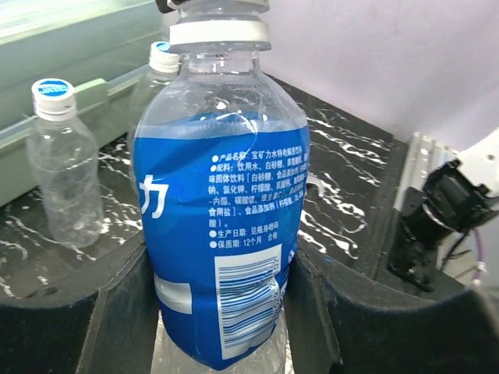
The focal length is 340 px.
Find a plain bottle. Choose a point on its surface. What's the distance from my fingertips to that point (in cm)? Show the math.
Where the fingertips would meet: at (221, 230), depth ≈ 14.9 cm
Plain bottle: at (61, 146), depth ≈ 29.3 cm
Forward = object depth - fingertip depth = 29.3 - 14.9 = 14.4 cm
Right of the fingertips ≈ -14.2 cm
Down from the fingertips ≈ -5.6 cm
Straight-line distance = √(forward² + right² + down²) = √(14.4² + (-14.2)² + (-5.6)²) = 21.0 cm
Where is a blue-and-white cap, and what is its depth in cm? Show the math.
Pixel: (54, 103)
Opposite edges: (52, 78), (57, 121)
Apparent span = √((57 - 52)² + (121 - 78)²) = 43 px
Real span ≈ 3.5 cm
Distance = focal length × real span / apparent span = 340 × 3.5 / 43 = 27.7 cm
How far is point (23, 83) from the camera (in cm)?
36.1
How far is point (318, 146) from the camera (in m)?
0.643
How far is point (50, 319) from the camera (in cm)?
5.2
